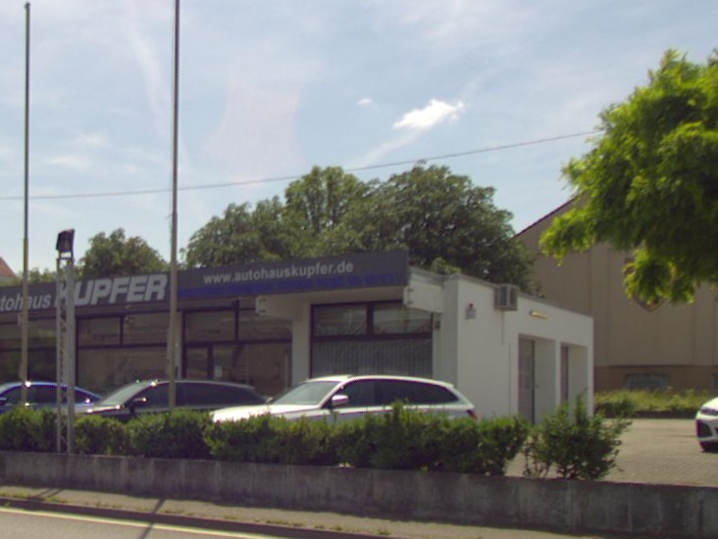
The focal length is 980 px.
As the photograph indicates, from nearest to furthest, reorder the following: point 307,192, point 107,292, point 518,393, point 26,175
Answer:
point 26,175, point 107,292, point 518,393, point 307,192

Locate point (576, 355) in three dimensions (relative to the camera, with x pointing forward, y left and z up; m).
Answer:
(34.17, -6.70, -2.77)

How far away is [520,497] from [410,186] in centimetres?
4022

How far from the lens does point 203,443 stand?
39.7 feet

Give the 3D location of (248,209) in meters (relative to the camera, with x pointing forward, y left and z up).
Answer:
(54.41, 6.03, 3.22)

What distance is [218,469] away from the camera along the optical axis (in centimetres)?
1146

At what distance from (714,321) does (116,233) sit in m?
32.3

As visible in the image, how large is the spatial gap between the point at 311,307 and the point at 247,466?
1443cm

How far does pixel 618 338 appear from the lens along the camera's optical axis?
5526cm

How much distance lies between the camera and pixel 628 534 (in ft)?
30.4

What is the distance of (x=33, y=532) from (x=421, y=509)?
3972 mm

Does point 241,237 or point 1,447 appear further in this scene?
point 241,237

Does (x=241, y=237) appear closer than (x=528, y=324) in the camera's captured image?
No

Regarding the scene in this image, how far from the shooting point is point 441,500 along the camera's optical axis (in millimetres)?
10097

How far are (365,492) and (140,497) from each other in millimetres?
3129

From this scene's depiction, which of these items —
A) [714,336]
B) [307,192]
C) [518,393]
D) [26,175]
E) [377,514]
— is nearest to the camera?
[377,514]

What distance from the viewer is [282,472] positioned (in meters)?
11.1

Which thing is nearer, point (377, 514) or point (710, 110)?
point (710, 110)

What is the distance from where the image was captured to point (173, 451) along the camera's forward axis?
12.0 meters

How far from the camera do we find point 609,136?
33.4ft

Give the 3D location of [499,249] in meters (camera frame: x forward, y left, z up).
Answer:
(48.83, -6.15, 0.81)

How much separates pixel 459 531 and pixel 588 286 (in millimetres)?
48034

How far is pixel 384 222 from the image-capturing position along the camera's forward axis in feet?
160
